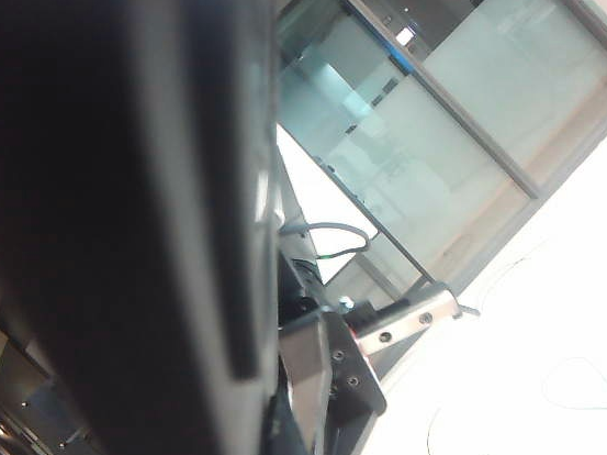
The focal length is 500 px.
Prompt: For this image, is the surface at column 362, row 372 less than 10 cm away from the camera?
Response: No

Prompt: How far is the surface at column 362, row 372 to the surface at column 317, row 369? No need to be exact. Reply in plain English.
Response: The surface at column 317, row 369 lies at a distance from the surface at column 362, row 372 of about 3 cm.

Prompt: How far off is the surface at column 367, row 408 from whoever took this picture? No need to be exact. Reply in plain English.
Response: The distance from the camera to the surface at column 367, row 408 is 24 cm.

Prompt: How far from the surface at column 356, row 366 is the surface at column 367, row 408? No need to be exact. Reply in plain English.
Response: The actual distance between the surface at column 367, row 408 and the surface at column 356, row 366 is close to 2 cm.

